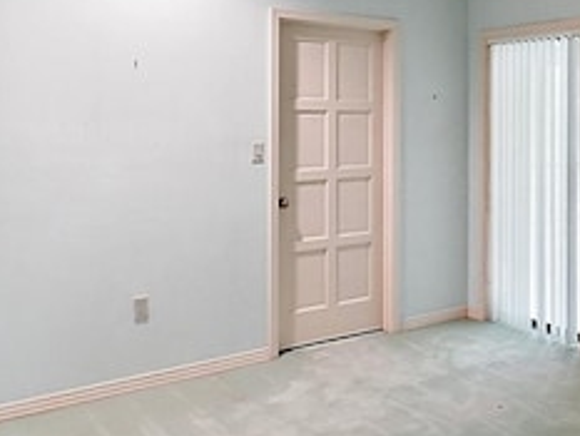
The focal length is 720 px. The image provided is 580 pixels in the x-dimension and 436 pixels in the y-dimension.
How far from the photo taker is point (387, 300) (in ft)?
16.1

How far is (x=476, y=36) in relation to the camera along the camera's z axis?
484 centimetres

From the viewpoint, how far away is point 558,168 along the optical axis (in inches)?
173

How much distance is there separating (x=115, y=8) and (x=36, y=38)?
401 mm

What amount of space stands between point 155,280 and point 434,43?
2.34 meters

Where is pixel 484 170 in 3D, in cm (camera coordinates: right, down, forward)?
(136, -33, 488)

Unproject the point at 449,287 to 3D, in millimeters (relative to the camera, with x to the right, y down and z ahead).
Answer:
(1142, 488, 5069)

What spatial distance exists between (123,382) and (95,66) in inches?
63.8

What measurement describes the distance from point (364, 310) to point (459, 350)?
28.9 inches

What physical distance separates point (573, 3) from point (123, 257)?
116 inches

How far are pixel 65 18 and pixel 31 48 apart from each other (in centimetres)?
22

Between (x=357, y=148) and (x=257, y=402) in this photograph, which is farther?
(x=357, y=148)

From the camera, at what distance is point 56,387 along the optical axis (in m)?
3.96

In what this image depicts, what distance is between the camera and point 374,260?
16.1 feet

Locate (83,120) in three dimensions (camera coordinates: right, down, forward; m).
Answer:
(-0.98, -0.50, 3.87)

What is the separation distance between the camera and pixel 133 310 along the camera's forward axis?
13.4ft

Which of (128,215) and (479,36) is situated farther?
(479,36)

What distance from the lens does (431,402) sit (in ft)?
12.0

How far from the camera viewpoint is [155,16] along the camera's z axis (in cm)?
395

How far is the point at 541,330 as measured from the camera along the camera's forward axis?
15.2 feet
